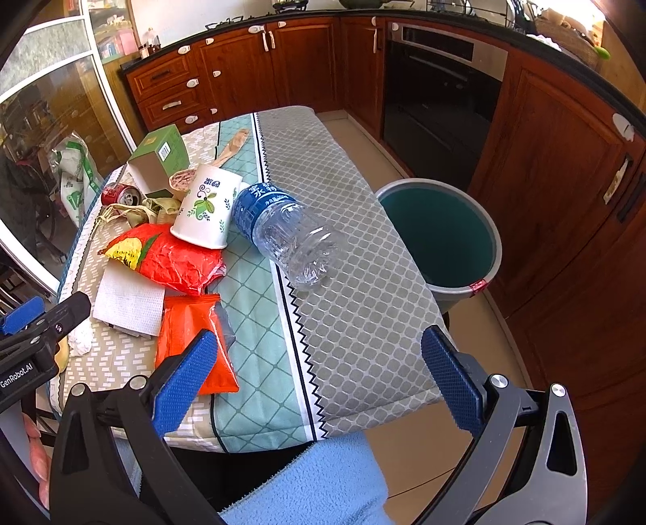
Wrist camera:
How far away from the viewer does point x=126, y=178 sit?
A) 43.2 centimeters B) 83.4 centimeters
A
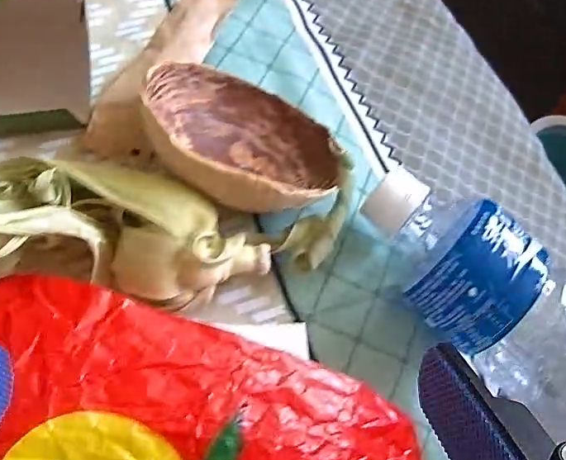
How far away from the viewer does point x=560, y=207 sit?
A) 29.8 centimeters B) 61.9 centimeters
A
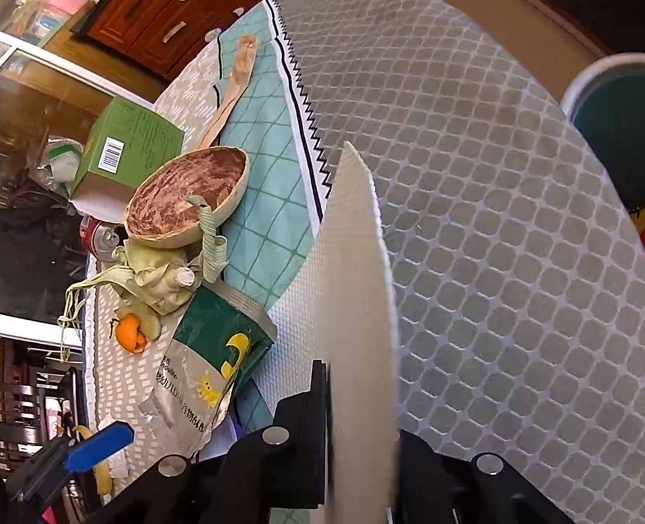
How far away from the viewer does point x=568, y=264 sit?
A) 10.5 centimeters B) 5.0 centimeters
A
